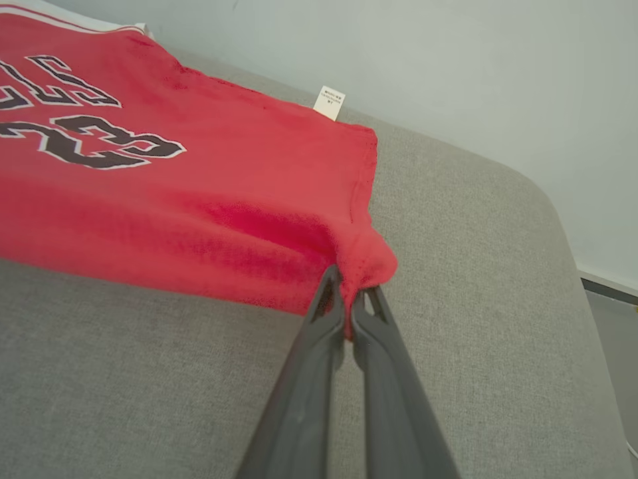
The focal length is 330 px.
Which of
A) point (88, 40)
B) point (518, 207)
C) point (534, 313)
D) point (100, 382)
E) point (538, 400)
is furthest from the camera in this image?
point (518, 207)

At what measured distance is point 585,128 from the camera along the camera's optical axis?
504mm

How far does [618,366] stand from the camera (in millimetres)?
658

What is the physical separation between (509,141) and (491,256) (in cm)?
36.3

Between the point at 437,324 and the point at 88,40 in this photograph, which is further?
the point at 88,40

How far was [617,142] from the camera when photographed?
19.84 inches

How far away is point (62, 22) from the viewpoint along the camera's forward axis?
329 millimetres

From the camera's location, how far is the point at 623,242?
645 millimetres

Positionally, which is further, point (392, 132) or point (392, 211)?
point (392, 132)

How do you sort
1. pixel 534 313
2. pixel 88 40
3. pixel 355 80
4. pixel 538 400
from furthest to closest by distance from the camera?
pixel 355 80 > pixel 88 40 > pixel 534 313 > pixel 538 400

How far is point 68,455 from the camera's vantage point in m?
0.168

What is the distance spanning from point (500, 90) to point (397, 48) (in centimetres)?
17.8

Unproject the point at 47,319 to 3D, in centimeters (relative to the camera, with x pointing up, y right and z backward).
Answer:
(-4.6, -15.5, -19.8)

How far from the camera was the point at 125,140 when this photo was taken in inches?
9.78

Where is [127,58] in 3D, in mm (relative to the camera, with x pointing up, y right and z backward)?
(162, -171, -321)

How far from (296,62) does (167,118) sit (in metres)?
0.341

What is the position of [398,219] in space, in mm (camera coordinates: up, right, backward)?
(19, 74, -297)

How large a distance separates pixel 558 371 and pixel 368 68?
0.497m

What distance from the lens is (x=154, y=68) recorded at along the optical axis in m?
0.325

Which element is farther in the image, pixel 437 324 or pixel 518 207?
pixel 518 207

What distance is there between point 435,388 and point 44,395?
0.762 ft

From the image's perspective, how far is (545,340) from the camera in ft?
0.852

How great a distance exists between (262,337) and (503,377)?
0.611 ft
